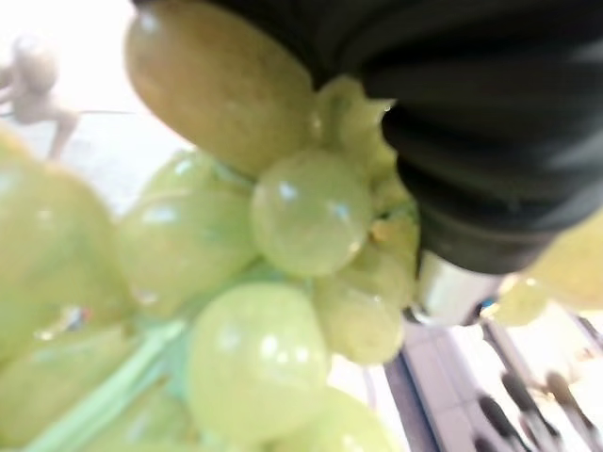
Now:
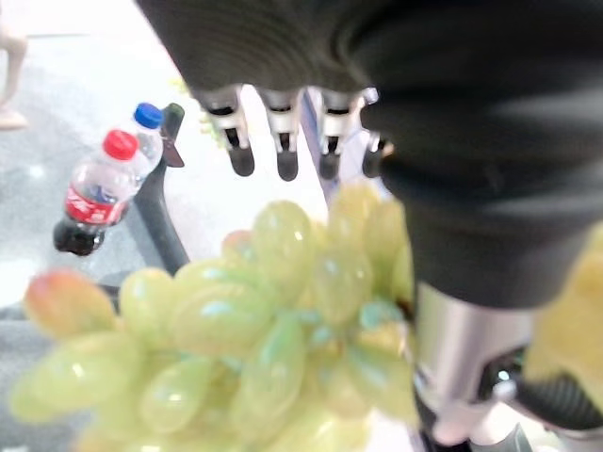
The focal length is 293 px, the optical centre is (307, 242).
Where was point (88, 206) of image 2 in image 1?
hidden
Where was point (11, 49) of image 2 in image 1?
[61, 121]
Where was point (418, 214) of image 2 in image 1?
on the gripper
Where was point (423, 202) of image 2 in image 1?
on the gripper
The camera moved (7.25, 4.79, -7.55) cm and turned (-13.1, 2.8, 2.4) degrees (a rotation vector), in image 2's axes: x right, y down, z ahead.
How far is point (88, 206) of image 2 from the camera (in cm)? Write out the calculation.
Match in image 1: hidden, so can't triangulate
Depth by eye ≈ 35.2 cm
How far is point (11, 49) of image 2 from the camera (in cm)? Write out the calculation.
Match in image 1: (61, 121)
Lens distortion: too large to triangulate
Depth by eye ≈ 37.2 cm
